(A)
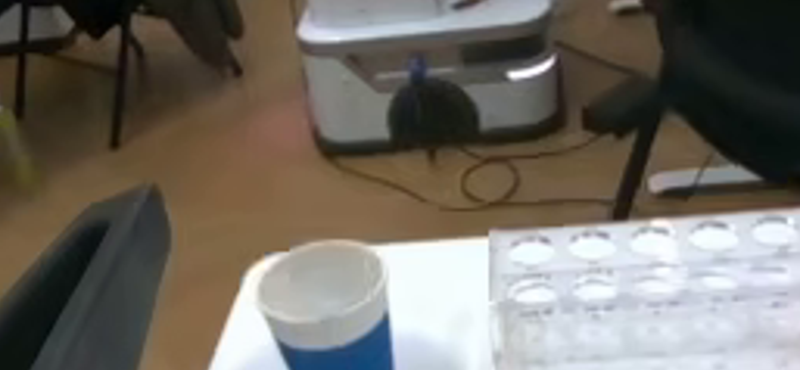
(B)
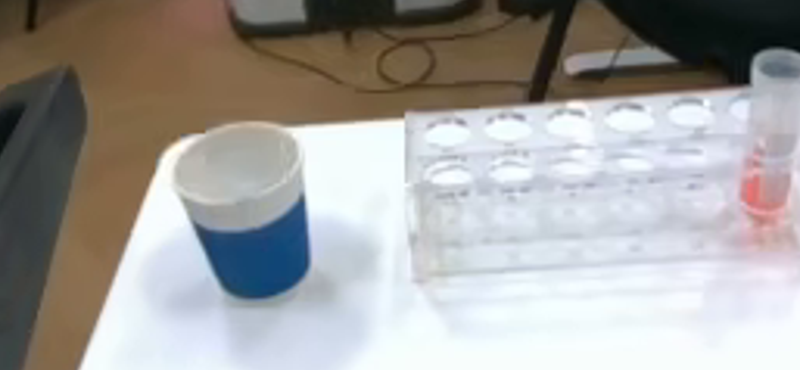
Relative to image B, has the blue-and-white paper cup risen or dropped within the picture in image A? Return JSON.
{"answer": "dropped"}
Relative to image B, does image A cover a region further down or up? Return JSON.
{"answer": "up"}
